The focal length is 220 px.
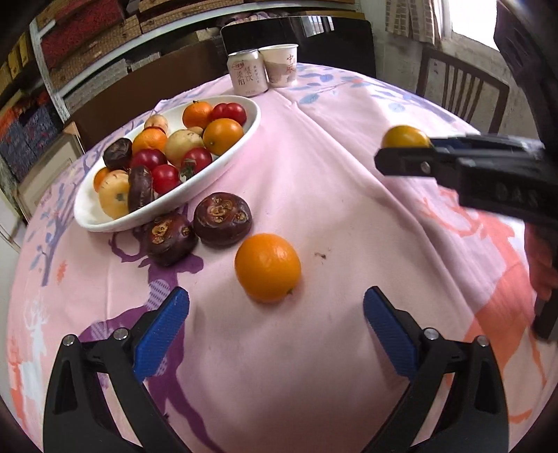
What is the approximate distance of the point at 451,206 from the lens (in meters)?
0.134

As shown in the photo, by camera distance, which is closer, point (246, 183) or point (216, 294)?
point (216, 294)

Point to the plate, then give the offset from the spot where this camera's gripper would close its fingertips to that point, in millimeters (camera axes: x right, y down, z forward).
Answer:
(223, 167), offset (-42, -84, 33)

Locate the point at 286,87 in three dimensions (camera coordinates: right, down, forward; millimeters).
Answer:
(19, -263, 333)

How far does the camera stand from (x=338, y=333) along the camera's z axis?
10.3 centimetres

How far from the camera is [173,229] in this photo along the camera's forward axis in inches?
5.45

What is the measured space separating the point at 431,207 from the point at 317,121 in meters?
0.167

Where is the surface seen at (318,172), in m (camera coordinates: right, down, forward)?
(0.037, -0.050, 0.180)

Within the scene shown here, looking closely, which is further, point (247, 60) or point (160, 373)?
point (247, 60)

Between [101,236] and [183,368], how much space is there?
0.168 meters

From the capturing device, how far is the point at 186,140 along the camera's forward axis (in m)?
0.179

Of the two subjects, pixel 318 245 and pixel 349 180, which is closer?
pixel 318 245

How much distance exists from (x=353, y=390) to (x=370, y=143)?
0.209 metres

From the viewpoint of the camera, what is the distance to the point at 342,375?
8.8cm

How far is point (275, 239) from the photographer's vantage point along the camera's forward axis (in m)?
0.112

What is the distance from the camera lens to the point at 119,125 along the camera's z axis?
76.8 cm

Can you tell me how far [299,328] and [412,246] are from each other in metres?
0.090

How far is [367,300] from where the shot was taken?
0.104 meters
